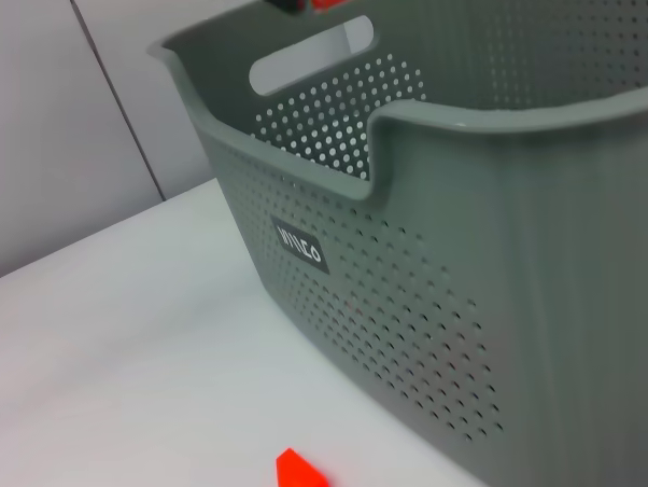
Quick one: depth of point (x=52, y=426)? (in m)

0.434 meters

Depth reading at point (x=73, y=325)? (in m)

0.540 meters

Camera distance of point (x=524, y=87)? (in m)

0.495 meters

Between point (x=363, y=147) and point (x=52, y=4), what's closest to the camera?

point (x=363, y=147)

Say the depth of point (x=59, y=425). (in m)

0.433 meters

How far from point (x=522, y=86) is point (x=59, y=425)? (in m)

0.406 meters

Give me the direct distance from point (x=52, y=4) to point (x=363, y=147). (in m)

0.345 meters

